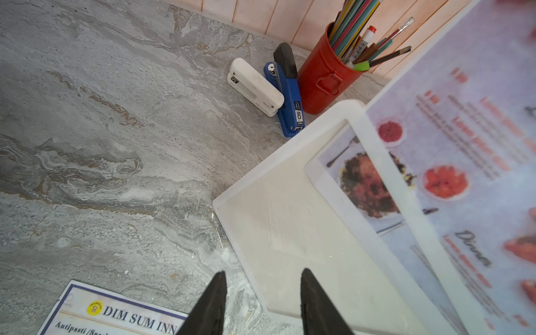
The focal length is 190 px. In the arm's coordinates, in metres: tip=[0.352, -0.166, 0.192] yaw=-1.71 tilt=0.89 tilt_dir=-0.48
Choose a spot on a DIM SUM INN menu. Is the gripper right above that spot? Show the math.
DIM SUM INN menu: at (453, 117)
Spot straight below the gripper: (213, 257)
Gap right in the picture ≈ 0.061 m
Gap up in the picture ≈ 0.062 m
Picture right, in the arm's axes = (cos(yaw), sin(yaw)) = (cos(-1.71), sin(-1.71)) = (-0.139, -0.990)
Picture up, in the arm's axes = (-sin(yaw), cos(yaw)) = (0.990, -0.139)
Move = gap right * picture right + gap up * picture up = 0.061 * (-0.139, -0.990) + 0.062 * (0.990, -0.139) = (0.053, -0.069) m
New position = tip + move = (0.352, -0.166) + (0.053, -0.069) = (0.405, -0.235) m
Length of the move = sqrt(0.053^2 + (-0.069)^2) = 0.087 m
Lined up (within 0.02 m)? 0.087 >= 0.02, so no
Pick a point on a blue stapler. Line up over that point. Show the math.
Blue stapler: at (280, 71)
Spot straight below the gripper: (213, 257)
Gap right in the picture ≈ 0.083 m
Gap up in the picture ≈ 0.284 m
Picture right, in the arm's axes = (cos(yaw), sin(yaw)) = (cos(-1.71), sin(-1.71)) = (-0.139, -0.990)
Picture up, in the arm's axes = (-sin(yaw), cos(yaw)) = (0.990, -0.139)
Move = gap right * picture right + gap up * picture up = 0.083 * (-0.139, -0.990) + 0.284 * (0.990, -0.139) = (0.270, -0.122) m
New position = tip + move = (0.352, -0.166) + (0.270, -0.122) = (0.622, -0.288) m
Length of the move = sqrt(0.270^2 + (-0.122)^2) = 0.296 m
Lined up before the move (within 0.02 m)? 0.296 >= 0.02, so no
